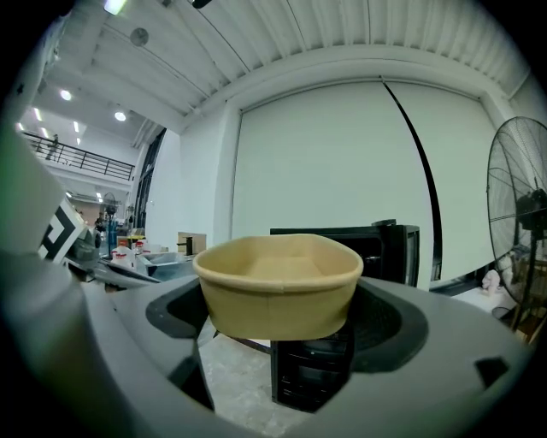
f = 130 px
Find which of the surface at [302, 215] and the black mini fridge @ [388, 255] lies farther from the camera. Probably the surface at [302, 215].
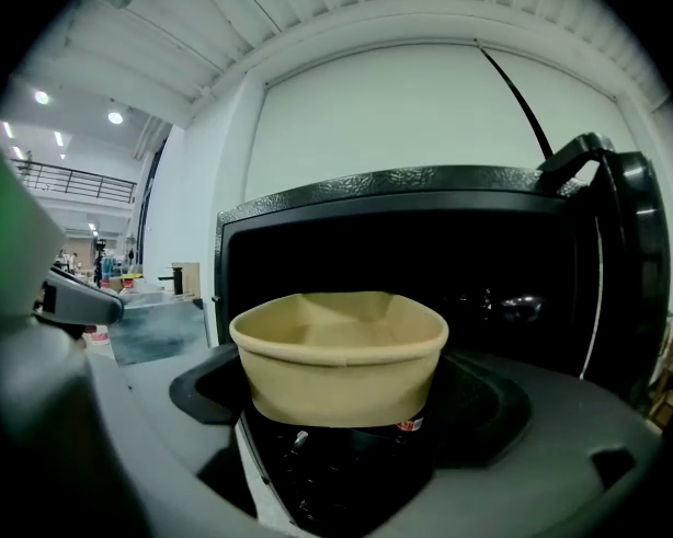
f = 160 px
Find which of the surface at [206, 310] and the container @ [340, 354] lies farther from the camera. Probably the surface at [206, 310].
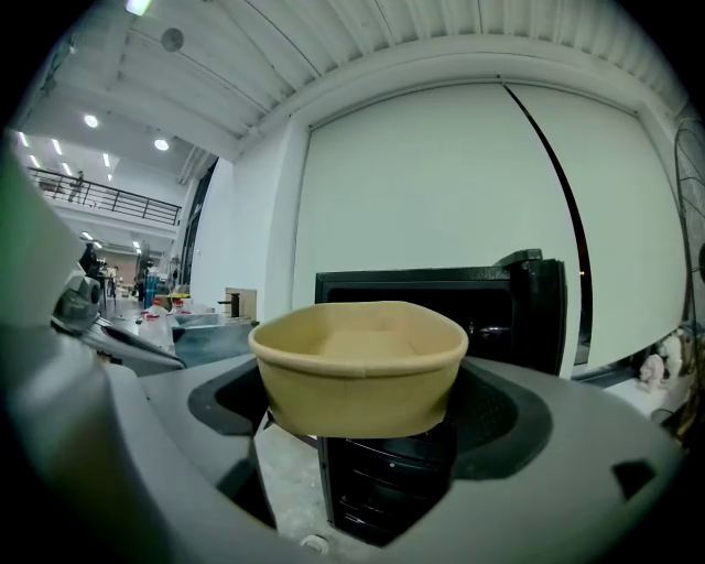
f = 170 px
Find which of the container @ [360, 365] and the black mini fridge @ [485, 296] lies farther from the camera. Probably the black mini fridge.
